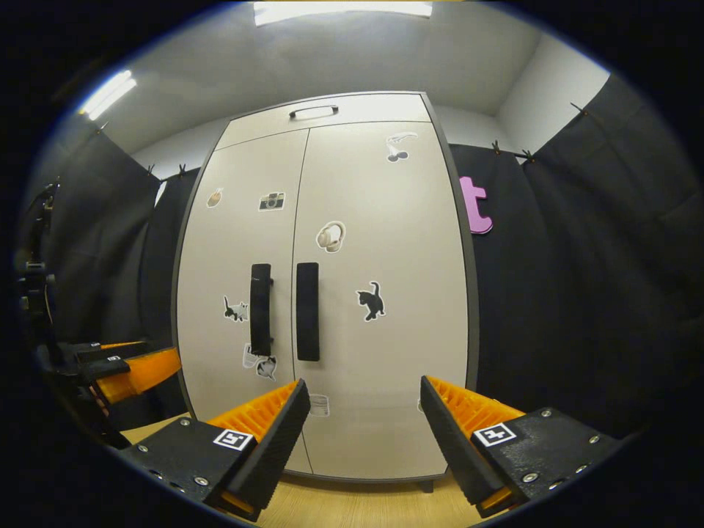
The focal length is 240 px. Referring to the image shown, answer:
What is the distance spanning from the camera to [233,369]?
11.97 inches

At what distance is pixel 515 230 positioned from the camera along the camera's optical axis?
72.9 centimetres

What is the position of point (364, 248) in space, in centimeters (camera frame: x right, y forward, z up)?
(1.8, 33.5, 2.4)

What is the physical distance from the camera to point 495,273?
0.707 metres

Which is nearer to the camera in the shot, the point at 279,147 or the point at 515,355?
the point at 279,147

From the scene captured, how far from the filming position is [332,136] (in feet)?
1.315

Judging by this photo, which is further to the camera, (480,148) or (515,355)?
(480,148)

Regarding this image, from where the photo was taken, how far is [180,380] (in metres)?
0.300

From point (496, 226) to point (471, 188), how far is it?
0.664 ft

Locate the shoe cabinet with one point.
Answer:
(322, 293)

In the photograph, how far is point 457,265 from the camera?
313mm

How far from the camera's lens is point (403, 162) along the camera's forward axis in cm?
36.4

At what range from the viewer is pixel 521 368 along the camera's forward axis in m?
0.580

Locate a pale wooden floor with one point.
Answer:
(359, 506)

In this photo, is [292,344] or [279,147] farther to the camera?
[279,147]

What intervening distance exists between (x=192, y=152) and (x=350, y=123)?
172.3 cm

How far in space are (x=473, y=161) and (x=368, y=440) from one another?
3.714ft

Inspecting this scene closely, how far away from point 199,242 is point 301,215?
0.207 m

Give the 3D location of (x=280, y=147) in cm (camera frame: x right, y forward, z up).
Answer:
(-14.8, 41.0, 27.3)
